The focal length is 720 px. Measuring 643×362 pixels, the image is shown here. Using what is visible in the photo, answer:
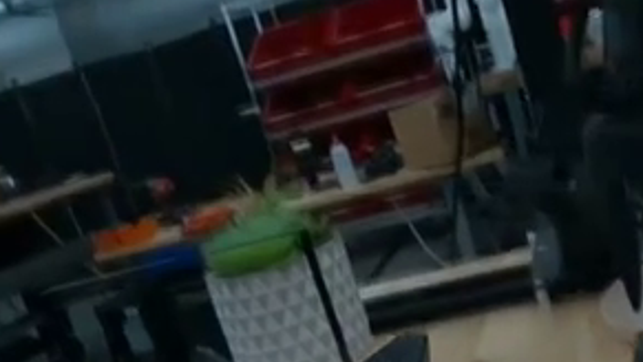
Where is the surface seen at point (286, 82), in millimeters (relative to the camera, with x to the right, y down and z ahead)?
(-159, -500, 3870)

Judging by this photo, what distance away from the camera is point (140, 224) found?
3.483 m

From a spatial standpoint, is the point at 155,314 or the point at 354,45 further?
the point at 354,45

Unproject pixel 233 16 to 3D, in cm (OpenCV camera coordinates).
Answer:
(-48.0, -94.8, 447.1)

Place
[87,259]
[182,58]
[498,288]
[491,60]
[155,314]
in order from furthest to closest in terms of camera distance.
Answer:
[182,58], [87,259], [155,314], [491,60], [498,288]

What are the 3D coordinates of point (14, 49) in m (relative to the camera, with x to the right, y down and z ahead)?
(-1.793, -0.772, 4.877)

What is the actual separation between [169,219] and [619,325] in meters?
2.997

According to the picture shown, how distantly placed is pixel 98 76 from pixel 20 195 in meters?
0.885

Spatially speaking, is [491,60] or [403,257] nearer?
[491,60]

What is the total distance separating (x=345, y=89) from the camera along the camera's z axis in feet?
12.447

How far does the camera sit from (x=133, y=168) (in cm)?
447.3

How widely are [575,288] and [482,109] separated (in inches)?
78.40

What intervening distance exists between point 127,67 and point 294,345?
13.448 ft

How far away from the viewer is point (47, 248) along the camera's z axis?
388.4cm

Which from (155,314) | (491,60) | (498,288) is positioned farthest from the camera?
(155,314)

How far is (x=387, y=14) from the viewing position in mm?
3721

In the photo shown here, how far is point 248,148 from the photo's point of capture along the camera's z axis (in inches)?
169.03

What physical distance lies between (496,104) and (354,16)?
139.0cm

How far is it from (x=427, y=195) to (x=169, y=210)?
1.189 metres

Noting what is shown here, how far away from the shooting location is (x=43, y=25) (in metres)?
4.851

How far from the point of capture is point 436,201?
3311mm

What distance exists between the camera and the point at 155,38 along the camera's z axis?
15.344ft

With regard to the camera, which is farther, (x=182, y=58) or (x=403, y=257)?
(x=182, y=58)
